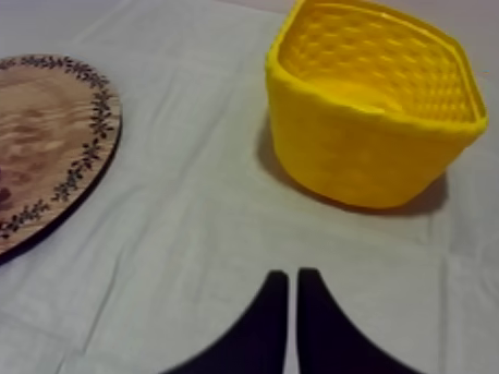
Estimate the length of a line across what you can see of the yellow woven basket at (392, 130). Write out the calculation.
Actual size: about 15.8 cm
Edge pixels: (267, 56), (459, 152)
Apparent size = sqrt((459 - 267)^2 + (152 - 56)^2) = 215 px
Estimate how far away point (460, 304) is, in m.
0.315
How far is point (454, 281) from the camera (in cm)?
33.0
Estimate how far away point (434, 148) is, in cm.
29.3
